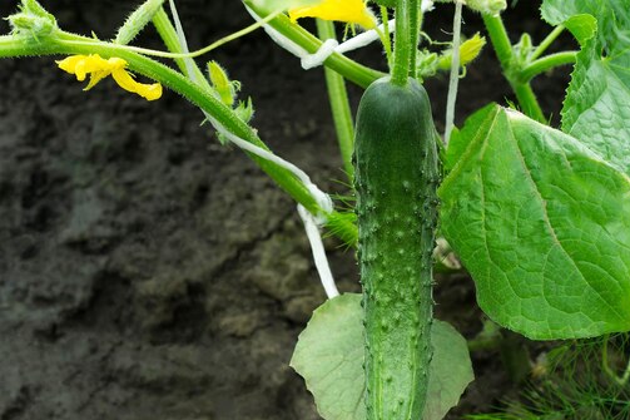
| longest extent of the yellow flower located at [107, 70] | 35 millimeters |
